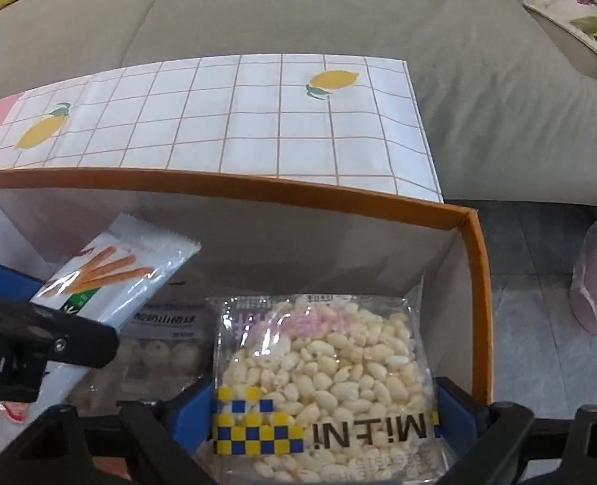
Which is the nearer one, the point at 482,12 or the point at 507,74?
the point at 507,74

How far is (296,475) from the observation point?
0.106 metres

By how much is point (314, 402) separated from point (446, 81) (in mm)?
513

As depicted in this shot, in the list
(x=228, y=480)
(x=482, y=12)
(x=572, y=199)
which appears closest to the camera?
(x=228, y=480)

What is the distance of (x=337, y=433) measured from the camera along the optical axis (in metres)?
0.112

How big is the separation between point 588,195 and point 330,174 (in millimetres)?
581

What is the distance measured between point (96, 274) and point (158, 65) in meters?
0.362

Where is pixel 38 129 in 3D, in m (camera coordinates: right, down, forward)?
(-0.303, -0.139, 0.386)

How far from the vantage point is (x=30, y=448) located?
0.063 m

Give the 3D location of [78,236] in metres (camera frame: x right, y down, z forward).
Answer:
(-0.145, -0.007, 0.238)

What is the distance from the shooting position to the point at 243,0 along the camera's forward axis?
0.528 meters

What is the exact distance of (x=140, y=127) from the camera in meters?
0.373

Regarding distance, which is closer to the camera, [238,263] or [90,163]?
[238,263]

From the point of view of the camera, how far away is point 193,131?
365 millimetres

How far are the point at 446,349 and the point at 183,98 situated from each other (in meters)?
0.357

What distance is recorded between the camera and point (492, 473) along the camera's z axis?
0.056 meters

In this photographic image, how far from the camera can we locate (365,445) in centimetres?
10.9

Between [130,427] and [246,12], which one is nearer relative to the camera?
[130,427]

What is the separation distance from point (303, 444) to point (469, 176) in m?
0.585

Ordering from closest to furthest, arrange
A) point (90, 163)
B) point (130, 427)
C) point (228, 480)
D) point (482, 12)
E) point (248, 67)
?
point (130, 427), point (228, 480), point (90, 163), point (248, 67), point (482, 12)

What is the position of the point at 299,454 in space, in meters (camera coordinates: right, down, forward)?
(0.000, 0.063, 0.109)

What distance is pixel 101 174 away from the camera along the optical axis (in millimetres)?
185
